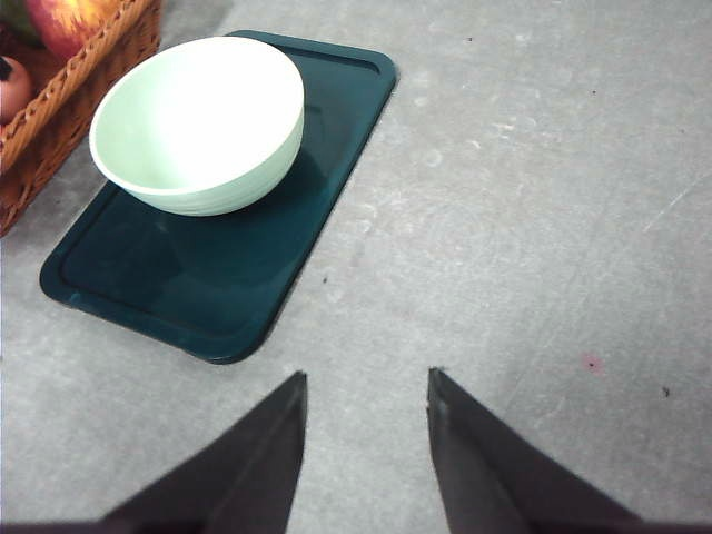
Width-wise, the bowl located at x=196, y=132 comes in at 13 cm.
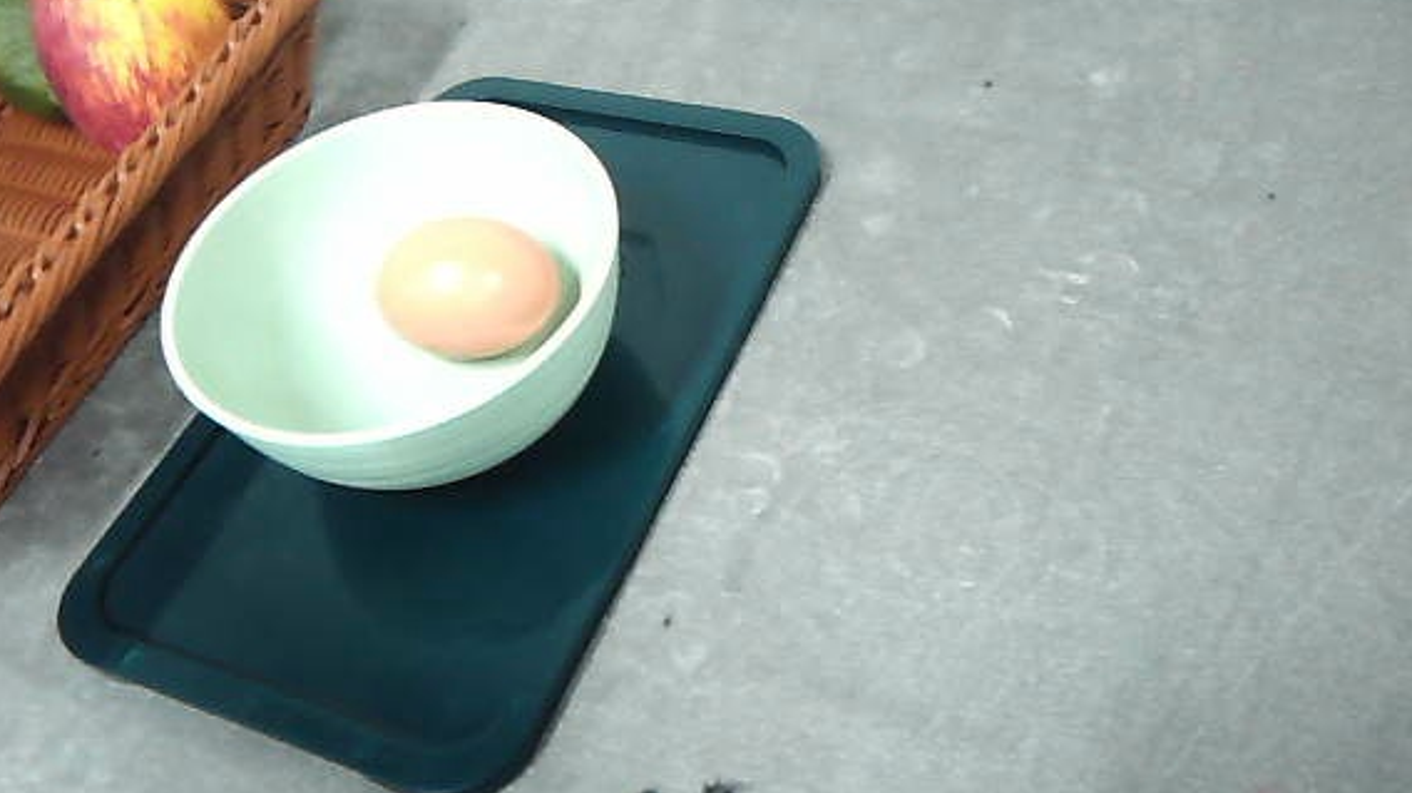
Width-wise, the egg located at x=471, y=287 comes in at 6 cm.
